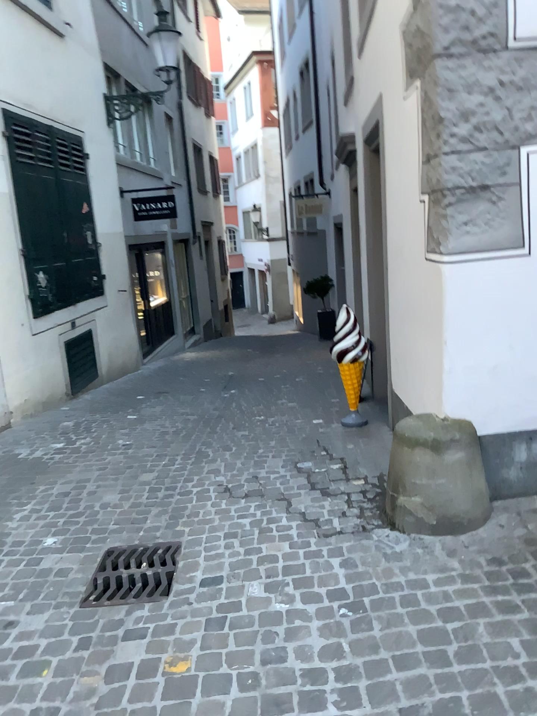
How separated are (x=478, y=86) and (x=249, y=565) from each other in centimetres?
225

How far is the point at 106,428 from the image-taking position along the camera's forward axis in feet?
16.2

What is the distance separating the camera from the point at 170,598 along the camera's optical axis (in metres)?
2.39

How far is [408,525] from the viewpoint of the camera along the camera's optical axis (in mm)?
2650

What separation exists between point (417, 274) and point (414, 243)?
0.58ft

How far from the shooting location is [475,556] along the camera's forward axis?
2.36 m

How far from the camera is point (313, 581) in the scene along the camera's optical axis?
92.3 inches

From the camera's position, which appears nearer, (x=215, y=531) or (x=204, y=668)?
(x=204, y=668)

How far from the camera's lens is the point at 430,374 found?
111 inches

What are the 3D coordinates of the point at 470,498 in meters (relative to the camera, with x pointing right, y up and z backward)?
(0.88, -0.64, -2.61)

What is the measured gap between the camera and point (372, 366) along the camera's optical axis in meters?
4.80

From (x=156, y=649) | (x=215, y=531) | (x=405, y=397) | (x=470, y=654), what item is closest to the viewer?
(x=470, y=654)

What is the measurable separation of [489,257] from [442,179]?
40 centimetres

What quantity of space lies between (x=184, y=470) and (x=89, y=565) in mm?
1135

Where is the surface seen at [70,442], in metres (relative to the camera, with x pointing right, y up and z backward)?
(-1.53, -0.71, -4.63)

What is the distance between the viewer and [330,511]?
2961 millimetres

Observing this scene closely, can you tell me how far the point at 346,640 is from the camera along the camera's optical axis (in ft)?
6.46

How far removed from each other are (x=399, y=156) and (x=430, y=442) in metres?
1.50

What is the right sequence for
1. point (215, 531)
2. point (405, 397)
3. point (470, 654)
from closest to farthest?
1. point (470, 654)
2. point (215, 531)
3. point (405, 397)

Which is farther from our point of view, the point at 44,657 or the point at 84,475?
the point at 84,475

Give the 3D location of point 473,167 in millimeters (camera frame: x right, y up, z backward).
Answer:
(887, 788, -2578)

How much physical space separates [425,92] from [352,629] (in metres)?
2.21

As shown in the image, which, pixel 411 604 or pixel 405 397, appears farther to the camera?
pixel 405 397
